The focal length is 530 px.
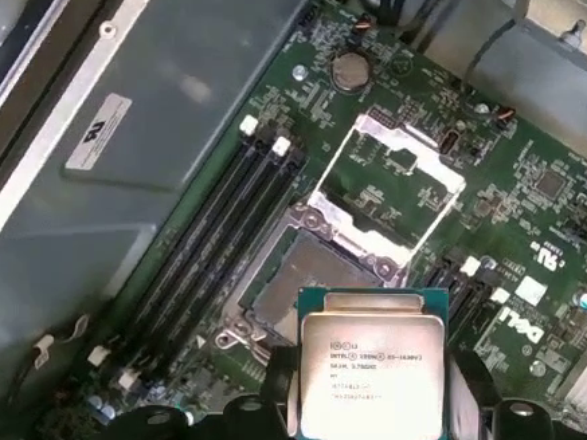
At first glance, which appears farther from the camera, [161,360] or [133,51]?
[161,360]

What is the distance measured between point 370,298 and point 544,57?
206 mm

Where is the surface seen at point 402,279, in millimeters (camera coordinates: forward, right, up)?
(279, 58, -31)

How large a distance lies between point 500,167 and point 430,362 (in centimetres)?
15.8

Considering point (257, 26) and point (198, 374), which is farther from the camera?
point (198, 374)

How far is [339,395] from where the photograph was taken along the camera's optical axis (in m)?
0.156

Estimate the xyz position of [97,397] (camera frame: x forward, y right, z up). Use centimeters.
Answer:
(29.9, -10.6, -9.7)

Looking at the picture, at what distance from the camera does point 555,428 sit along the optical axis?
0.357 ft

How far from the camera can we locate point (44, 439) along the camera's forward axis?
31.1 cm

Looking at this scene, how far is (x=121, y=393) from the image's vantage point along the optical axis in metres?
0.305

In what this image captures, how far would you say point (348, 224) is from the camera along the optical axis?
0.279 metres

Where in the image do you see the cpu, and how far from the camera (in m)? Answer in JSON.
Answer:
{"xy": [372, 380], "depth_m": 0.155}

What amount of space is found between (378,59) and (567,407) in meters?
0.211

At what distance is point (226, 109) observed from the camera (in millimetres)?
283

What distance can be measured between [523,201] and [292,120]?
0.433 ft

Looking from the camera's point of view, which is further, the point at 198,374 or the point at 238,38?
the point at 198,374

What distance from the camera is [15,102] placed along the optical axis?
14.7 centimetres

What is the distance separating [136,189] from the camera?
24.3 centimetres
